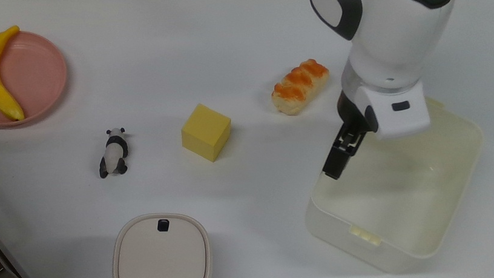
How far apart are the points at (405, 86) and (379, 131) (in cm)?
6.1
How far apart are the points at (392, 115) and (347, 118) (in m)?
0.089
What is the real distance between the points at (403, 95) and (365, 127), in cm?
8.6
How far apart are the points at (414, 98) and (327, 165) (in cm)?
16.3
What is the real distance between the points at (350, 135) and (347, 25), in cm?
17.7
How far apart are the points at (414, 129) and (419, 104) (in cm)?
3.1
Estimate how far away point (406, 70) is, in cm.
60.9
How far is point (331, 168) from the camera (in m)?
0.767
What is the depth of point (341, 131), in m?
0.764
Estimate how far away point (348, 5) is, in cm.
59.2
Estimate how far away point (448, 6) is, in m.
0.541
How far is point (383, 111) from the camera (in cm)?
63.5
